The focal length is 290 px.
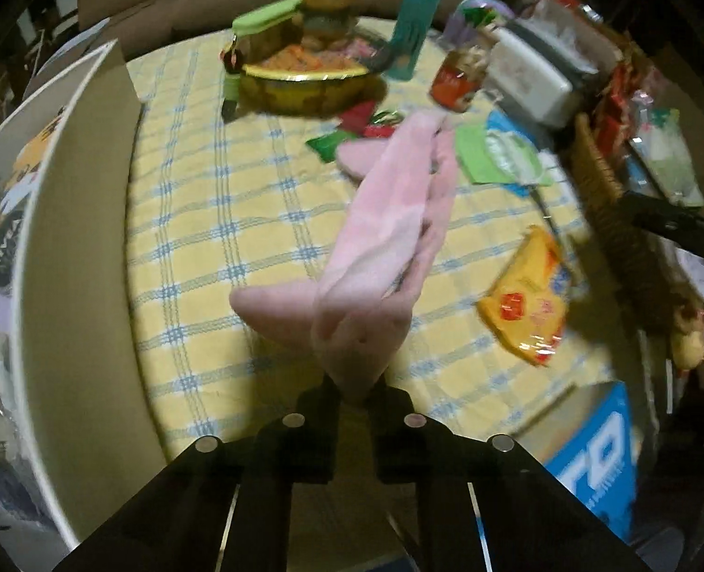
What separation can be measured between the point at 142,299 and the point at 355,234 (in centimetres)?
14.2

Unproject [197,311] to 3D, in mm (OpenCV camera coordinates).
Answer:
(-93, 15, 155)

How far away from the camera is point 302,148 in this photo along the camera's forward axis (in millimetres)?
206

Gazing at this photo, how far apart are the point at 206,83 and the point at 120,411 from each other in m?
0.317

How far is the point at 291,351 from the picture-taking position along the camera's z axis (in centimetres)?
15.7

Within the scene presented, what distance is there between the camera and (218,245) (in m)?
0.170

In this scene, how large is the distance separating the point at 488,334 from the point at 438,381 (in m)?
0.050

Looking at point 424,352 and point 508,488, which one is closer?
point 508,488

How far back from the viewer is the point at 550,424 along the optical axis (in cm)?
15.2

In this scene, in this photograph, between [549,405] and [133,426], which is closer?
[133,426]

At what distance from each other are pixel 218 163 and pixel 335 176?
9.3 centimetres

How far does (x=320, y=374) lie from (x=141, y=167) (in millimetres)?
224

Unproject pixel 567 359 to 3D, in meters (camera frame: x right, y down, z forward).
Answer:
(0.178, 0.060, 0.181)

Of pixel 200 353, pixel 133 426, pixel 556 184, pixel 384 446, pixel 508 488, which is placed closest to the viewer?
pixel 508 488

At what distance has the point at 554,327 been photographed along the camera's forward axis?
16.9cm

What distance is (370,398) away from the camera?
0.094m

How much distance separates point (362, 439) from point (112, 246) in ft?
0.643

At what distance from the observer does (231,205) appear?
0.590 ft

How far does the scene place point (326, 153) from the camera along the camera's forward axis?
0.673 feet

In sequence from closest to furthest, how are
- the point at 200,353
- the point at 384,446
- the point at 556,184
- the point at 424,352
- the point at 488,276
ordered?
the point at 384,446
the point at 200,353
the point at 424,352
the point at 488,276
the point at 556,184

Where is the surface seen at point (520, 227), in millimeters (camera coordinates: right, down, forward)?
(149, -52, 218)

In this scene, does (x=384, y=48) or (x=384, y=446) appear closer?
(x=384, y=446)

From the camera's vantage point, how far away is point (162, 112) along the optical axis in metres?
0.207
